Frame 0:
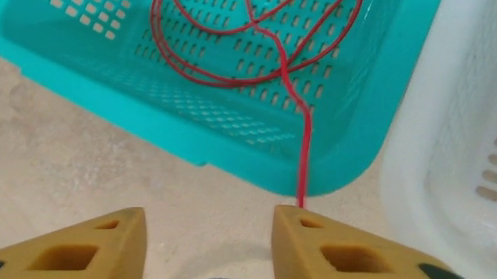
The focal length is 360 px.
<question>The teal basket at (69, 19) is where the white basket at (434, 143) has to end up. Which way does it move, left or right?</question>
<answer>left</answer>
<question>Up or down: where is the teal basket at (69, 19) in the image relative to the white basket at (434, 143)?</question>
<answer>up</answer>
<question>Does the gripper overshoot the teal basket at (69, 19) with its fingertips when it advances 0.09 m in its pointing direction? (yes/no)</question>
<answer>no</answer>
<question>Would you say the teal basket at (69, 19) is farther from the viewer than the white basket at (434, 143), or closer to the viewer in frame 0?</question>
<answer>farther</answer>
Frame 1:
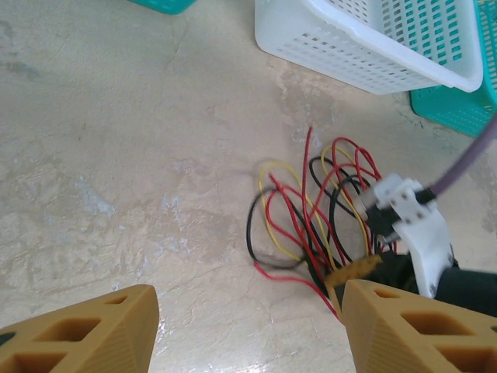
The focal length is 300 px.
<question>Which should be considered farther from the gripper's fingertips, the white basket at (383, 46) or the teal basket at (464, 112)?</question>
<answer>the teal basket</answer>
